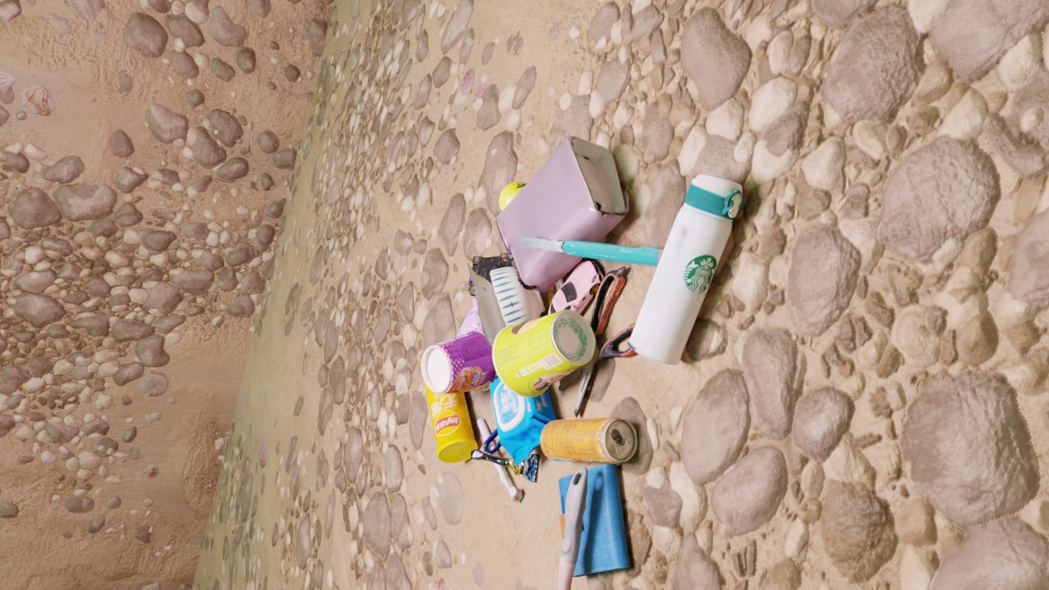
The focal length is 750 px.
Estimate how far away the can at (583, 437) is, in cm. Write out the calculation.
Edges: (539, 441), (638, 441)
Actual size across the view ≈ 13.1 cm
Size in the image = 638 − 539 = 99 px
Depth = focal length × actual size ÷ size in the image = 750 × 13.1 ÷ 99 = 99.2 cm
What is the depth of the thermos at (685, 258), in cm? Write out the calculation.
Edges: (722, 179), (648, 359)
Actual size across the view ≈ 23.1 cm
Size in the image = √((722 − 648)² + (359 − 179)²) = 195 px
Depth = focal length × actual size ÷ size in the image = 750 × 23.1 ÷ 195 = 88.8 cm
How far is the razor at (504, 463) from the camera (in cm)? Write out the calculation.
Edges: (470, 458), (539, 464)
Actual size across the view ≈ 10.9 cm
Size in the image = √((539 − 470)² + (464 − 458)²) = 69 px
Depth = focal length × actual size ÷ size in the image = 750 × 10.9 ÷ 69 = 118.5 cm
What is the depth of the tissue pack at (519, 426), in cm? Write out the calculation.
Edges: (497, 378), (518, 465)
Actual size across the view ≈ 13.6 cm
Size in the image = √((518 − 497)² + (465 − 378)²) = 89 px
Depth = focal length × actual size ÷ size in the image = 750 × 13.6 ÷ 89 = 114.6 cm
